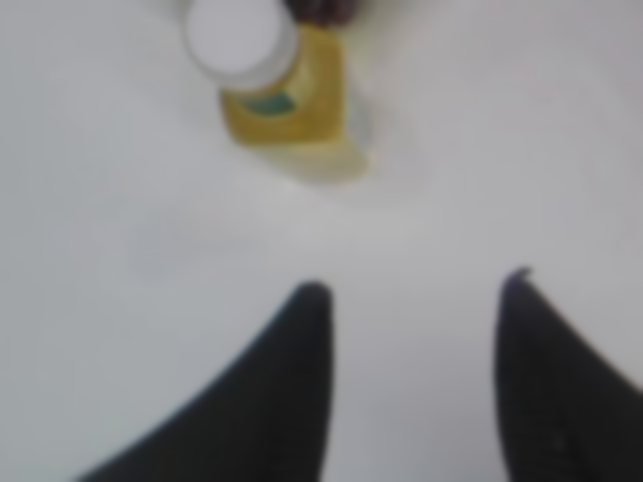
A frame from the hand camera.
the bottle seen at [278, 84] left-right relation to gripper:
left
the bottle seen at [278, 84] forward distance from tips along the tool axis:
6.4 inches
